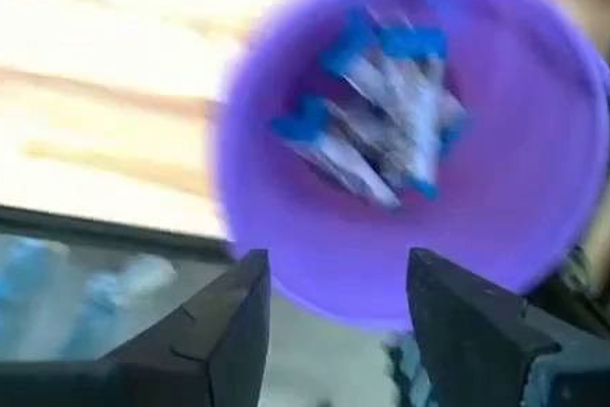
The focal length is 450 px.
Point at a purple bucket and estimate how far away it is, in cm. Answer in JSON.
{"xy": [503, 223], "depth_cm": 21.6}
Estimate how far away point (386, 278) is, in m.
0.22
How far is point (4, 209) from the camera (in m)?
0.31
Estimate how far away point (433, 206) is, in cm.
25.7
